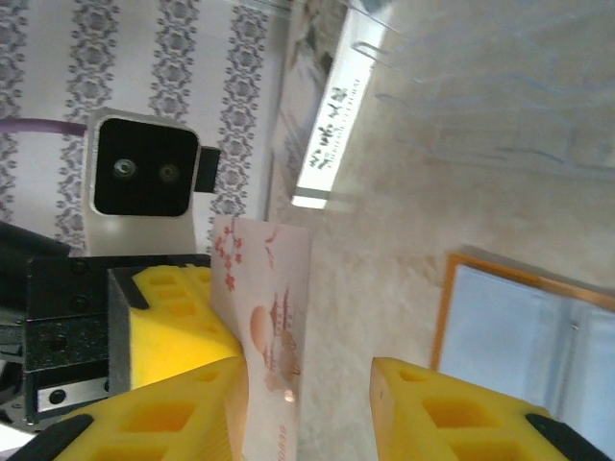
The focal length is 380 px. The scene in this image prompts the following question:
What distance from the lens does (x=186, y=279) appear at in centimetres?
14.4

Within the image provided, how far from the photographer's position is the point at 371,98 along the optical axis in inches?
14.24

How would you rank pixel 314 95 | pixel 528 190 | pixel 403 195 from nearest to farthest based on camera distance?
pixel 528 190, pixel 403 195, pixel 314 95

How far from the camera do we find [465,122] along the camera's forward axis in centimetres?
23.5

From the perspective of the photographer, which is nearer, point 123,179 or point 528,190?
point 123,179

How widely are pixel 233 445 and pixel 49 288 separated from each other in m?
0.111

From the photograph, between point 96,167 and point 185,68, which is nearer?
point 96,167

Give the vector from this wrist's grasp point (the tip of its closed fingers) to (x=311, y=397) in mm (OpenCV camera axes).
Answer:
(4, 151, 338)

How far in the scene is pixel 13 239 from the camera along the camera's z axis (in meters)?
0.201

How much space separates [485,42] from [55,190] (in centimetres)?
71.1

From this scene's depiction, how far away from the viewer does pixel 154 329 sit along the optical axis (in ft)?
0.368

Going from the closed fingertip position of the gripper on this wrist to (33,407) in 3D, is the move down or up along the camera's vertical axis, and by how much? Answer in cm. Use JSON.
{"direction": "down", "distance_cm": 3.4}

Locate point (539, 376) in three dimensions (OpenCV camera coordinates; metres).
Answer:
(0.101, 0.062, 0.163)

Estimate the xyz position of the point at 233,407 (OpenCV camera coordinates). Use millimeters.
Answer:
(-15, 36, 78)

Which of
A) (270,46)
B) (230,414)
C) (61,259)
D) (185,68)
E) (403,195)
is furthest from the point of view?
(270,46)

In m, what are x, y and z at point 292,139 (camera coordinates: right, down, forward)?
(-0.018, -0.116, 0.462)

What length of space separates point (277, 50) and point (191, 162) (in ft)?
2.251

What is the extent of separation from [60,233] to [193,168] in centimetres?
63.6

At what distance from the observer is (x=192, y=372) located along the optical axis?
81mm

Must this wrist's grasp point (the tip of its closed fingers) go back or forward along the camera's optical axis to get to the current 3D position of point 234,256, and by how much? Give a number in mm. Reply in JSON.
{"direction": "forward", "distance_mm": 20}

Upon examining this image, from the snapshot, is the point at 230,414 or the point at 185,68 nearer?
the point at 230,414

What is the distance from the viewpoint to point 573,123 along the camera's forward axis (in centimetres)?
16.9

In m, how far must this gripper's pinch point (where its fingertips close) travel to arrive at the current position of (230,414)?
0.025

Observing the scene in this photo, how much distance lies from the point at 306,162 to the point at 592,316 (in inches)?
12.17

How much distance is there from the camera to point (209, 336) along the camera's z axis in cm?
11.0

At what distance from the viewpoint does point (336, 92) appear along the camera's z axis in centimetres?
37.1
